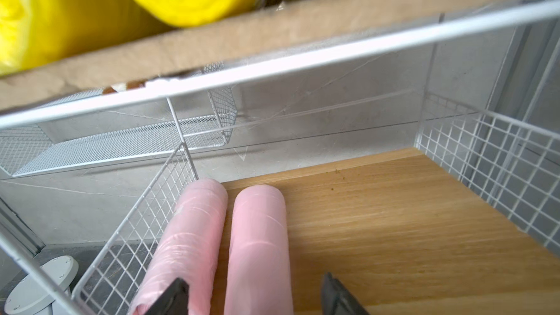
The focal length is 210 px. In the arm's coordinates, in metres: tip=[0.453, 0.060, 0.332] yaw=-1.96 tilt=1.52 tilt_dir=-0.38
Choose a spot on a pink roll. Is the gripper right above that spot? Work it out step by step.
Pink roll: at (258, 309)
Going straight down, the gripper lands at: (259, 286)
Error right in the picture: about -0.005 m
Error up in the picture: about 0.003 m
Picture right, in the arm's axes = (cos(yaw), sin(yaw)) = (cos(-1.96), sin(-1.96)) = (-0.379, -0.925)
Picture up, in the arm's axes = (-sin(yaw), cos(yaw)) = (0.925, -0.379)
Move = error right * picture right + error up * picture up = -0.005 * (-0.379, -0.925) + 0.003 * (0.925, -0.379) = (0.005, 0.003) m
New position = tip + move = (0.453, 0.060) + (0.005, 0.003) = (0.458, 0.063) m
Distance to move = sqrt(0.005^2 + 0.003^2) = 0.006 m
Lined up (within 0.02 m)? 0.006 < 0.02, so yes
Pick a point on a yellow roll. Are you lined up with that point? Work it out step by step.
Yellow roll: at (36, 19)
Going straight down, the gripper lands at: (259, 286)
Error right in the picture: about -0.039 m
Error up in the picture: about 0.006 m
Picture right, in the arm's axes = (cos(yaw), sin(yaw)) = (cos(-1.96), sin(-1.96)) = (-0.379, -0.925)
Picture up, in the arm's axes = (-sin(yaw), cos(yaw)) = (0.925, -0.379)
Move = error right * picture right + error up * picture up = -0.039 * (-0.379, -0.925) + 0.006 * (0.925, -0.379) = (0.020, 0.034) m
New position = tip + move = (0.453, 0.060) + (0.020, 0.034) = (0.473, 0.094) m
Distance to move = sqrt(0.020^2 + 0.034^2) = 0.039 m
Lined up (within 0.02 m)? 0.039 >= 0.02, so no
